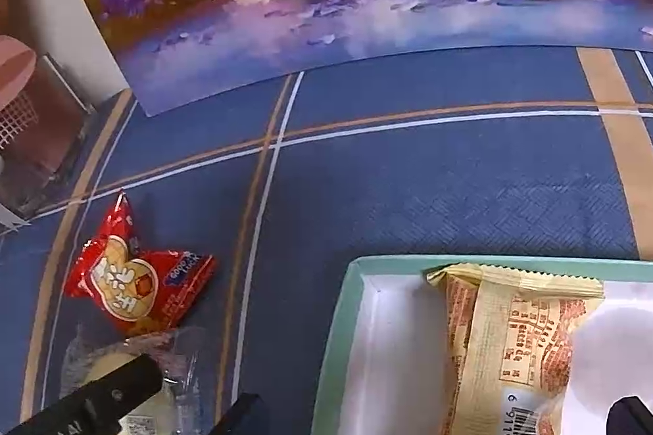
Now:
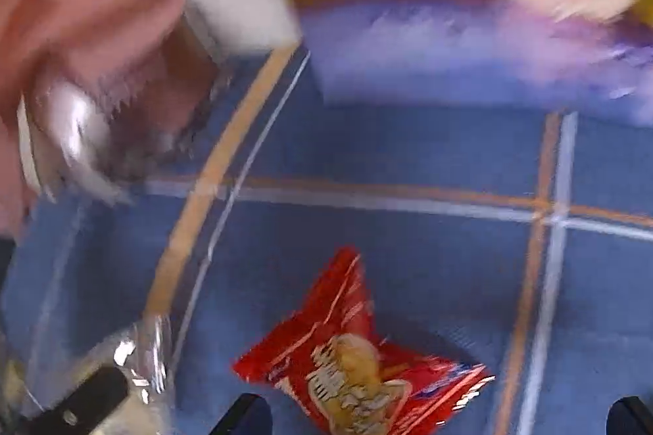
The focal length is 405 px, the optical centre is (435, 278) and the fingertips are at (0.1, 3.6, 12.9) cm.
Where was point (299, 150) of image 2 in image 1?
[129, 155]
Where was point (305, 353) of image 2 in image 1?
[93, 259]
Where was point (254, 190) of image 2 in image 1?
[103, 190]
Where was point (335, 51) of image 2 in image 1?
[143, 79]
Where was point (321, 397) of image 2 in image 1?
[96, 280]
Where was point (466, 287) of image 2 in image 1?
[215, 208]
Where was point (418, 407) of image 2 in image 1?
[174, 294]
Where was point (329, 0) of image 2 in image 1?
[131, 44]
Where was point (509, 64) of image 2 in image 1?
[247, 48]
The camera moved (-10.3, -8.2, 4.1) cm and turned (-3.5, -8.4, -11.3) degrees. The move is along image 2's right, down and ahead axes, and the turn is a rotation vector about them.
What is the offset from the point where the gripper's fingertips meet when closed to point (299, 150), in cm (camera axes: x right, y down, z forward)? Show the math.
In image 1: (129, 155)
Lens distortion: too large to triangulate
Depth ≈ 24.0 cm
Right of the camera ≈ -8.7 cm
Down from the camera ≈ -8.2 cm
Offset = (right, down, depth) − fingertips = (-8.7, -8.2, 24.0) − (0.1, 3.6, 12.9) = (-8.8, -11.8, 11.1) cm
Is that point where the fingertips would close? no
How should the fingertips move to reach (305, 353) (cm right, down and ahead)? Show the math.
In image 1: (93, 259)
Lens distortion: too large to triangulate
Depth ≈ 14.0 cm
Right of the camera ≈ -4.7 cm
Down from the camera ≈ 2.7 cm
Offset = (right, down, depth) − fingertips = (-4.7, 2.7, 14.0) − (0.1, 3.6, 12.9) = (-4.8, -0.9, 1.1) cm
Is that point where the fingertips would close? maybe
